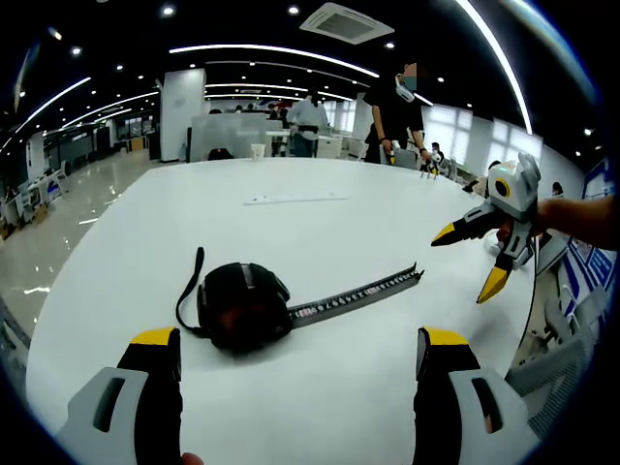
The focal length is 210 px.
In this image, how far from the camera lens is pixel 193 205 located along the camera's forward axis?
1.548ft

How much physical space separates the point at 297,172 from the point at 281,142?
280.3 cm

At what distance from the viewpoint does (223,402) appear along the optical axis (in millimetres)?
134

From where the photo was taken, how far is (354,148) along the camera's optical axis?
5.423m

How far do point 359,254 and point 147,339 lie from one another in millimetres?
344

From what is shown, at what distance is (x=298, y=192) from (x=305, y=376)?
0.523 m

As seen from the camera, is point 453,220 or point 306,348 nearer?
point 306,348

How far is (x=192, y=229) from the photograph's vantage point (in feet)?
1.242

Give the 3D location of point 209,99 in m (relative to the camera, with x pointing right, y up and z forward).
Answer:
(-2.906, 4.191, 4.735)

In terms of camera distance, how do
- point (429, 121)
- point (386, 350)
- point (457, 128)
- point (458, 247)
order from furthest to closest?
point (429, 121)
point (457, 128)
point (458, 247)
point (386, 350)

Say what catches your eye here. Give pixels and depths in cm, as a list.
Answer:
- case (243, 304): 15.3 cm

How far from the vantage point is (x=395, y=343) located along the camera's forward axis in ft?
0.681

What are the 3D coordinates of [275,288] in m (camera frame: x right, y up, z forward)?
(-0.025, -0.045, 0.172)

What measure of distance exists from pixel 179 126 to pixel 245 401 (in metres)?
5.232

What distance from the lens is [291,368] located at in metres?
0.178

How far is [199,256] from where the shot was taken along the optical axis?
302 mm

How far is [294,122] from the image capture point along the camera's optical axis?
2744mm

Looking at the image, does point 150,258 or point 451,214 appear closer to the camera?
point 150,258
